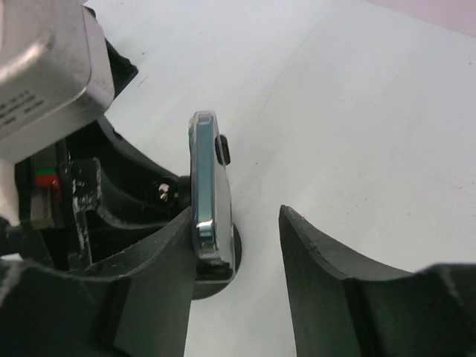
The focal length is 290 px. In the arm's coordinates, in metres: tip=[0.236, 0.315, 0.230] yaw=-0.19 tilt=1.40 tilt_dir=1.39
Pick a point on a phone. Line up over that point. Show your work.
Phone: pixel (207, 187)
Going straight down, the gripper lands at: (251, 284)
Gap right in the image ≈ -0.011 m
Gap up in the image ≈ 0.001 m
Image right, in the arm's axes = (cos(yaw), sin(yaw)) = (cos(-0.19), sin(-0.19)) = (0.982, -0.189)
Image up, in the arm's axes = (-sin(yaw), cos(yaw)) = (0.189, 0.982)
Move = gap right × image right + gap up × image up = -0.011 × (0.982, -0.189) + 0.001 × (0.189, 0.982) = (-0.011, 0.003) m
Goal = tip + move = (0.236, 0.315) + (-0.011, 0.003) = (0.225, 0.318) m
Distance to move = √((-0.011)² + 0.003²) = 0.011 m
Lined up to begin with (within 0.02 m)? 0.011 < 0.02, so yes
